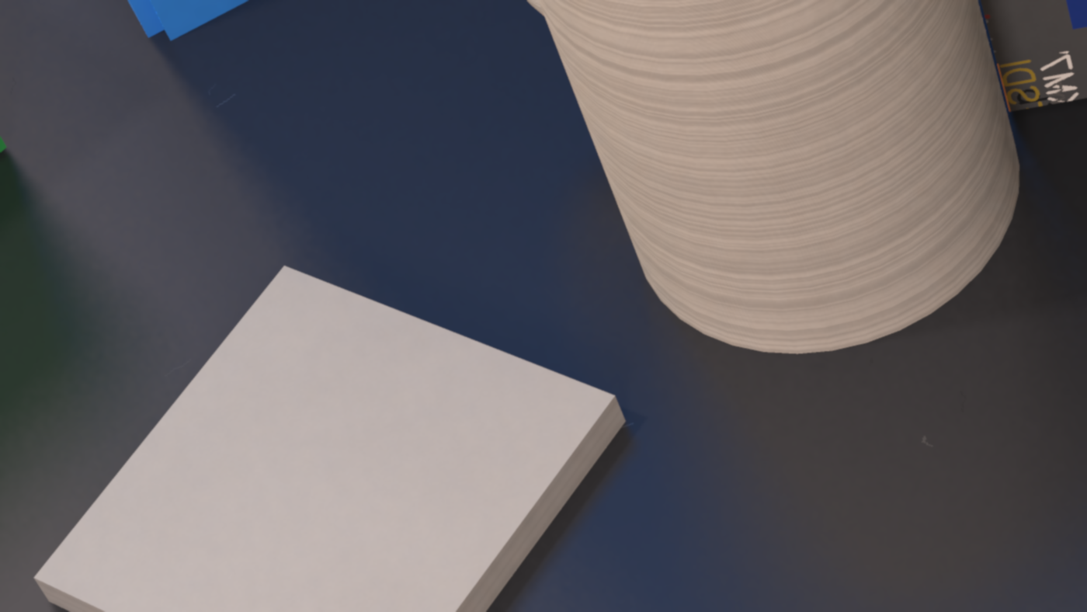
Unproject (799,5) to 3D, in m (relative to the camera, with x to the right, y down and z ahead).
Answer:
(0.039, -0.046, 0.573)

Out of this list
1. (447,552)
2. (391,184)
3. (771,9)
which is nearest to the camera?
(771,9)

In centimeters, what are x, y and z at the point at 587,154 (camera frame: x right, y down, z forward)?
(0.8, -2.7, 67.8)

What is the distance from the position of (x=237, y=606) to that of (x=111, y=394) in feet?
0.211

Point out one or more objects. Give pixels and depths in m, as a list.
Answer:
- tile (336,471): 0.637 m

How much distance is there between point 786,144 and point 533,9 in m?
0.121

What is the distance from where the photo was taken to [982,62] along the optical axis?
619 millimetres

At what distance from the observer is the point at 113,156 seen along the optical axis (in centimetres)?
71.0

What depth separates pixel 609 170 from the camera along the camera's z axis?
626mm

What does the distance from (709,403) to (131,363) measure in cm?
11.1

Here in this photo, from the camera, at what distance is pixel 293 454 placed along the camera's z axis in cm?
64.2

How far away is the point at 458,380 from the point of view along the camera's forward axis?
0.643 meters

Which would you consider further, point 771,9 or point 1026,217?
point 1026,217

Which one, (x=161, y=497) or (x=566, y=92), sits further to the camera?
(x=566, y=92)

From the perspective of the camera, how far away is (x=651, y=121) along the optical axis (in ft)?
1.960

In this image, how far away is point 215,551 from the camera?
0.633 m

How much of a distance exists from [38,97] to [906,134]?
0.199 m

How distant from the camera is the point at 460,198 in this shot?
67.9cm
